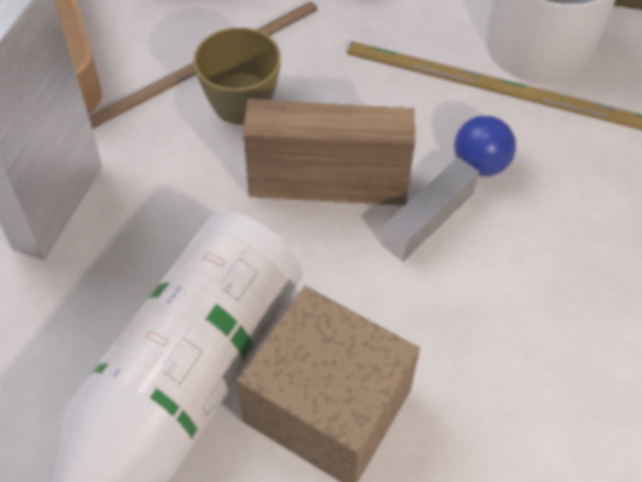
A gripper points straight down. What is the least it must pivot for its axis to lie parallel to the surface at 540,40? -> 1°
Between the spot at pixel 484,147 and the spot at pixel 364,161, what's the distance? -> 0.084 m
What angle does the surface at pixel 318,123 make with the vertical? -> 90°
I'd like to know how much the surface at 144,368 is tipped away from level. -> 0°
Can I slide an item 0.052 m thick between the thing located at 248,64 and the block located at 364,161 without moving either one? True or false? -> false
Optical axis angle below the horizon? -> 58°
